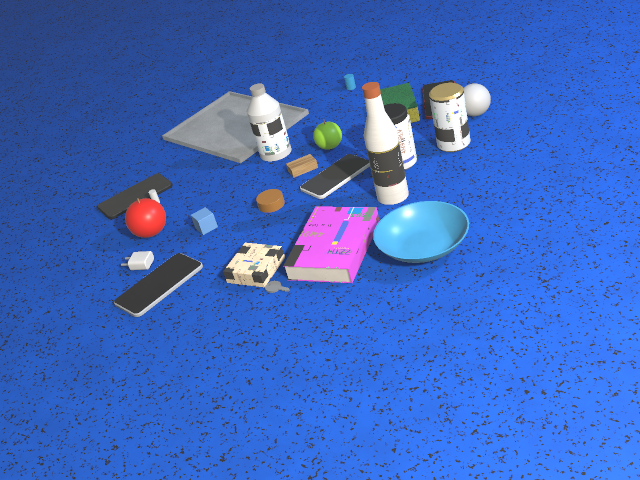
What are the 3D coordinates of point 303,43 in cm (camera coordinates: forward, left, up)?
(229.9, 4.4, 52.3)

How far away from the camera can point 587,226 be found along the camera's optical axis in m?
1.426

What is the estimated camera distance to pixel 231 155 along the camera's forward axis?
1883 mm

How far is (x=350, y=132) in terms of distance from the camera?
6.086 ft

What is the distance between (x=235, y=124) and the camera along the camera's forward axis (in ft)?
6.556

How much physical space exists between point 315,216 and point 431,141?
0.336 m

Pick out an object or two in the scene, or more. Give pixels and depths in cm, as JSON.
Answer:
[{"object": "bottle", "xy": [383, 149], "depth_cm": 153.3}, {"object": "phone", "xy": [131, 193], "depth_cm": 183.5}]

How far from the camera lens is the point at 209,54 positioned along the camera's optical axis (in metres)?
2.381

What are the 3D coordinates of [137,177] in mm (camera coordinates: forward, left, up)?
(1903, 402, 138)

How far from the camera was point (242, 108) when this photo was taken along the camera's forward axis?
81.01 inches

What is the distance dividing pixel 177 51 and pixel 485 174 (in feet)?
3.856

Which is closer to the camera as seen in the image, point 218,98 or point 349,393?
point 349,393

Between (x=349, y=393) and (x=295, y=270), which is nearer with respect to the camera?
(x=349, y=393)

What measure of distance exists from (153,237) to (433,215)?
556 millimetres

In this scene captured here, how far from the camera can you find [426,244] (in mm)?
1476

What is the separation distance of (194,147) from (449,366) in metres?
0.933

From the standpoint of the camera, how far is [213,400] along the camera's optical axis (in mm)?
1291
